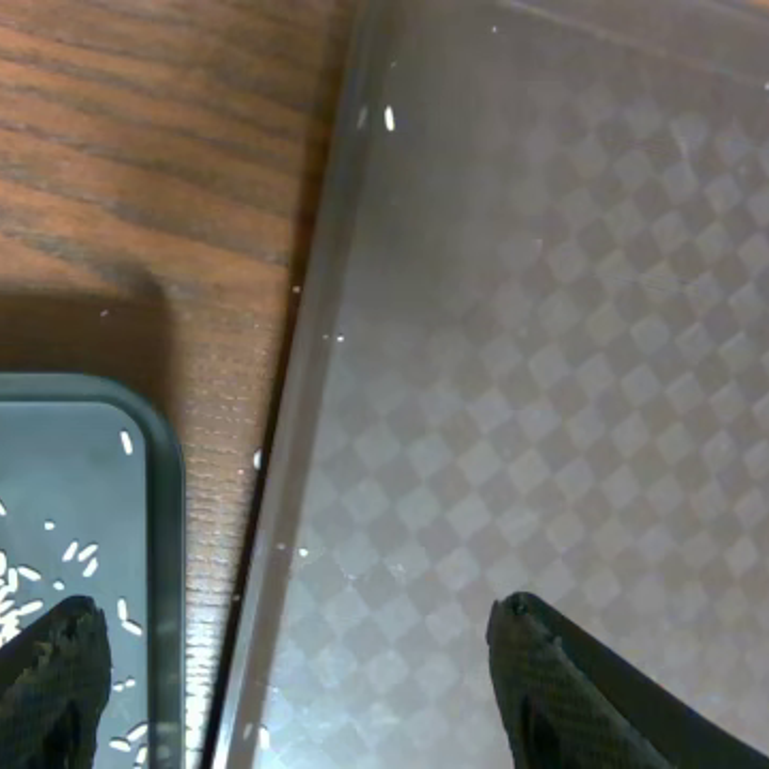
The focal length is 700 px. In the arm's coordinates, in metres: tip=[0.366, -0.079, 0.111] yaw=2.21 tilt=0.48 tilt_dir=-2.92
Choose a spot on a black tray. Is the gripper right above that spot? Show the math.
Black tray: pixel (48, 458)
Spot straight below the gripper: (211, 487)
Offset right in the picture ≈ -0.047 m
Offset up in the picture ≈ 0.010 m
Picture right, in the arm's axes = (cos(yaw), sin(yaw)) = (cos(2.21), sin(2.21)) = (-0.597, 0.803)
Picture up, in the arm's axes = (-sin(yaw), cos(yaw)) = (-0.803, -0.597)
Move = offset right · picture right + offset up · picture up = -0.047 · (-0.597, 0.803) + 0.010 · (-0.803, -0.597) = (0.020, -0.044) m
New position = tip + move = (0.366, -0.079) + (0.020, -0.044) = (0.386, -0.123) m
Distance to move = √(0.020² + (-0.044)²) = 0.048 m
Lined up (within 0.02 m)? 0.048 ≥ 0.02, so no
